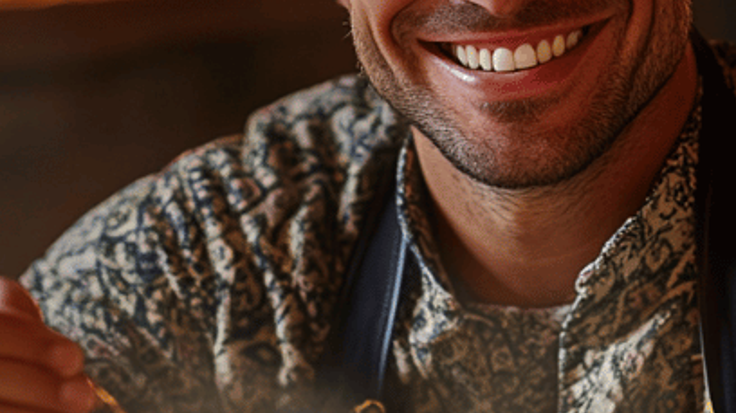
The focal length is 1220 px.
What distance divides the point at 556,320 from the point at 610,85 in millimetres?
289

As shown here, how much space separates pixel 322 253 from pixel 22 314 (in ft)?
1.73

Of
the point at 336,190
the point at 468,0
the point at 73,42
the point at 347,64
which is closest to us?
the point at 468,0

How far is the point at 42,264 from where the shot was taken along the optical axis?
63.8 inches

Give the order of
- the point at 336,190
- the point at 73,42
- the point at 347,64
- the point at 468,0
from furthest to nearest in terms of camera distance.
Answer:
the point at 347,64 → the point at 73,42 → the point at 336,190 → the point at 468,0

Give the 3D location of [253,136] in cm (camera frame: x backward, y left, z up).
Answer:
(-166, 15, 9)

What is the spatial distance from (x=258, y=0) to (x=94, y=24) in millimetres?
668

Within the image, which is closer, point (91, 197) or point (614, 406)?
point (614, 406)

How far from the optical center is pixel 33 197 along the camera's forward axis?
3.52m

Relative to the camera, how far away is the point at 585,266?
1480 millimetres

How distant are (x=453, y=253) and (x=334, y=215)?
0.54ft

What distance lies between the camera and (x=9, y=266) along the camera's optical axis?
11.3 feet

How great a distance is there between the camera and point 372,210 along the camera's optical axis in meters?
1.58

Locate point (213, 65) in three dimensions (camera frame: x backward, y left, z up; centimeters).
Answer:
(-400, 49, 45)

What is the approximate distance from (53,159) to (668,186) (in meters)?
2.51

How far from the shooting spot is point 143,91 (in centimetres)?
381

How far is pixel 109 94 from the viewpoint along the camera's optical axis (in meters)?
3.68

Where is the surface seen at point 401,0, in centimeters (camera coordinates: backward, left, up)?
(-138, -4, 23)

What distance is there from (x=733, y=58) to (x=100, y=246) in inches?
32.9

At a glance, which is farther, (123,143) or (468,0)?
(123,143)

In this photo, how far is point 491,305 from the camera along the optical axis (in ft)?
4.95

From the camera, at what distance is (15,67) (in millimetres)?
3279

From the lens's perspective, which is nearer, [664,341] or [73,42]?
[664,341]
